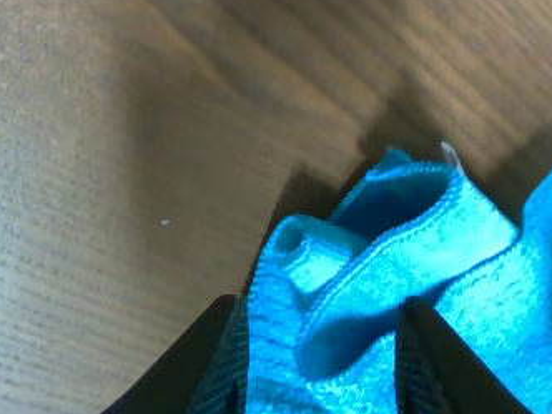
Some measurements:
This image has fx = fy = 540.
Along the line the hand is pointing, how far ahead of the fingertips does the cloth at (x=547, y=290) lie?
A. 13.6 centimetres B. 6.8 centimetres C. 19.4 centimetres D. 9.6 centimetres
D.
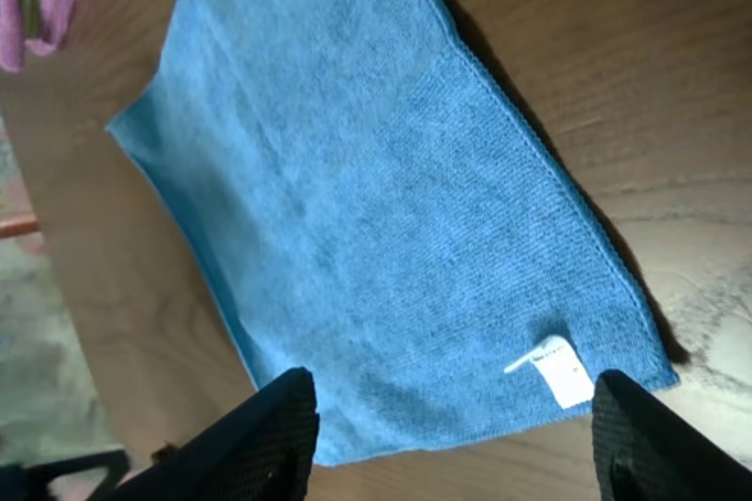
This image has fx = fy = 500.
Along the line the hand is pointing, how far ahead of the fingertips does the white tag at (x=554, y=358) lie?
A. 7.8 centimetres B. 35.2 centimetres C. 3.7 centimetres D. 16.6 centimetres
A.
